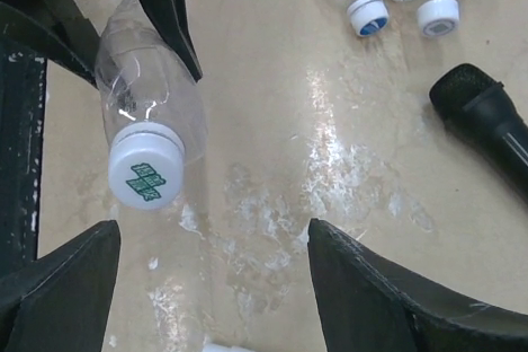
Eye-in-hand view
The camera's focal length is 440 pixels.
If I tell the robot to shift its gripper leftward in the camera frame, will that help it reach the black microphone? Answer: no
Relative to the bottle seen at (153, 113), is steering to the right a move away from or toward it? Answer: away from
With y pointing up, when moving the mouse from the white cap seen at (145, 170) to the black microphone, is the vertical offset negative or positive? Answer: positive
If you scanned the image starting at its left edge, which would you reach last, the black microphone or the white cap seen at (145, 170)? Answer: the black microphone
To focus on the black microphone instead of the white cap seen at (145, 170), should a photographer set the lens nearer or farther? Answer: farther
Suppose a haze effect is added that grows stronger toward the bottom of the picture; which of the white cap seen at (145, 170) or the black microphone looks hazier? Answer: the white cap
